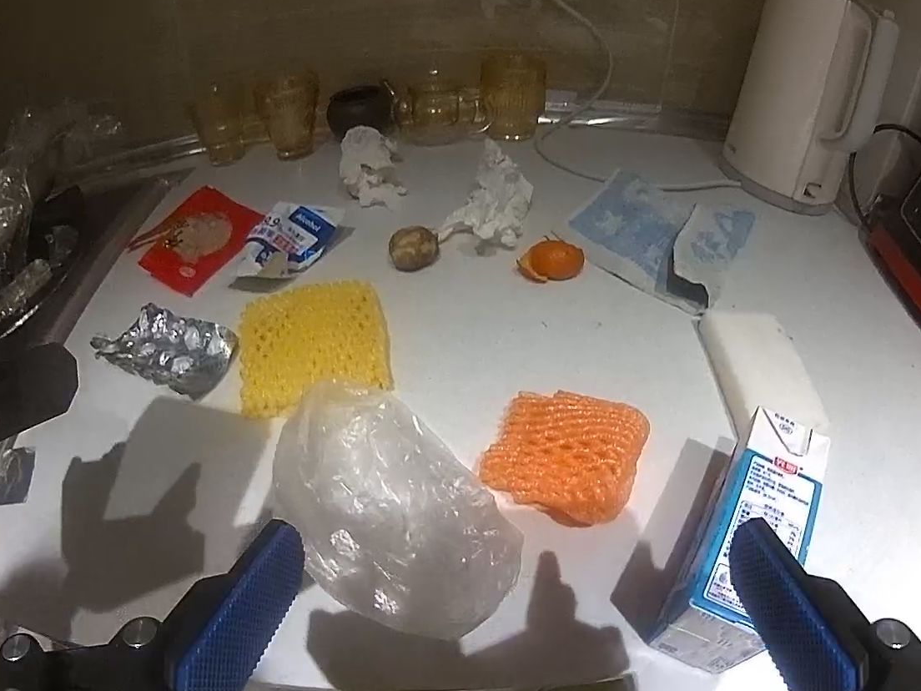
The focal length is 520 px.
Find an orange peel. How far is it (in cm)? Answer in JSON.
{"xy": [551, 259], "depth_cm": 35.5}
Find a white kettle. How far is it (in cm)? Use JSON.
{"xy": [809, 96], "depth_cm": 38.3}
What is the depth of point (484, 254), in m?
0.382
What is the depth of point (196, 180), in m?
0.476
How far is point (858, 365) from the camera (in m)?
0.327
